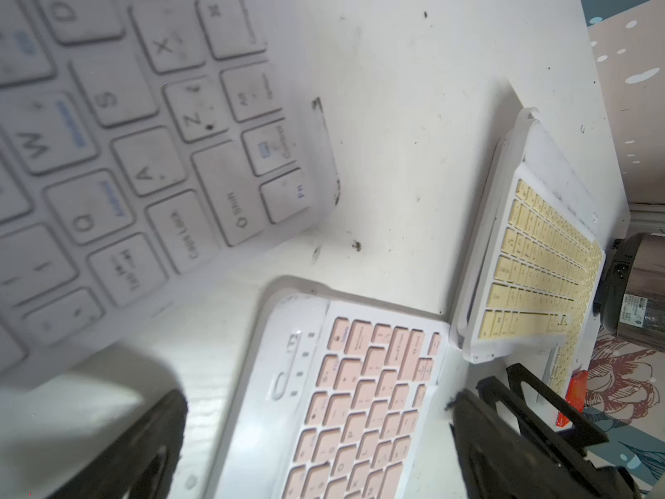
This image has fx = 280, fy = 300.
range to the spot at pixel 143,244 = 0.07 m.
range to the spot at pixel 46,213 = 0.06 m.
range to the spot at pixel 408,375 = 0.18 m.
